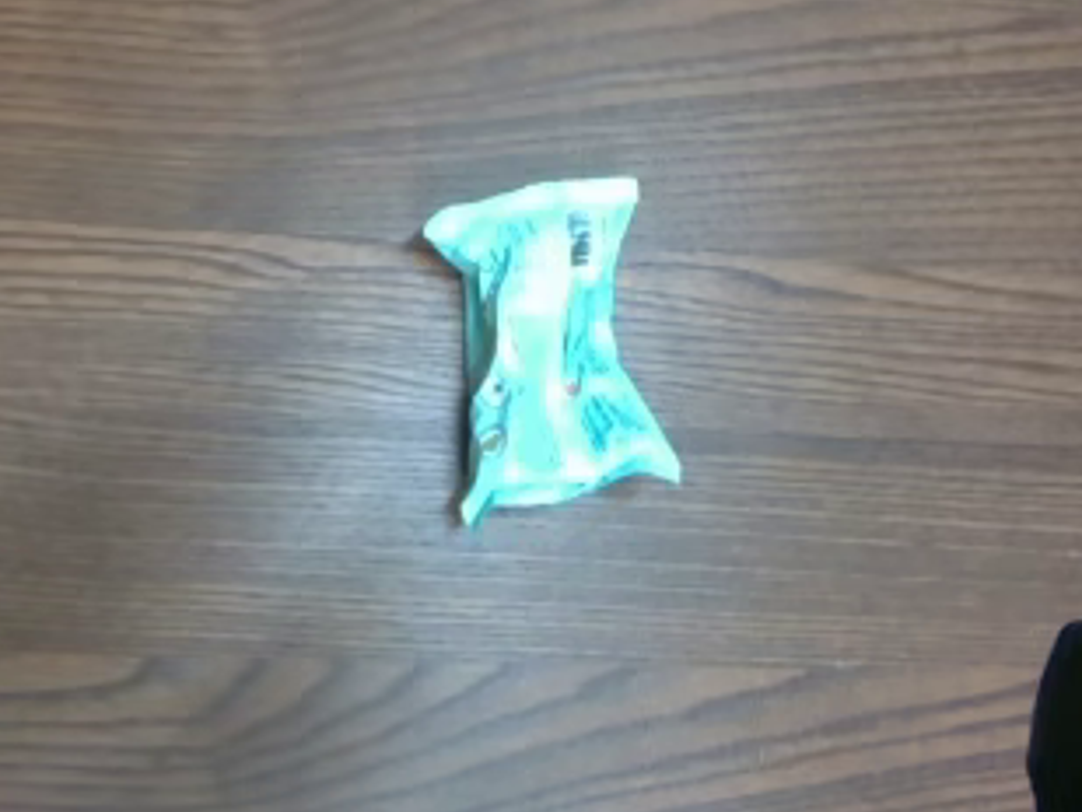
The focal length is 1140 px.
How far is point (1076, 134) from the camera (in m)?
0.501
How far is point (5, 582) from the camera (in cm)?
41.5
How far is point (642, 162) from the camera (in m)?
0.475
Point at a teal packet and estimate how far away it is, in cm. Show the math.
Position in the image: (565, 435)
Opposite edges: (523, 190), (571, 498)
Apparent size = sqrt((571 - 523)**2 + (498 - 190)**2) = 312 px
Actual size ~ 12.0 cm
Distance from the camera = focal length * actual size / apparent size = 1140 * 12.0 / 312 = 43.8 cm
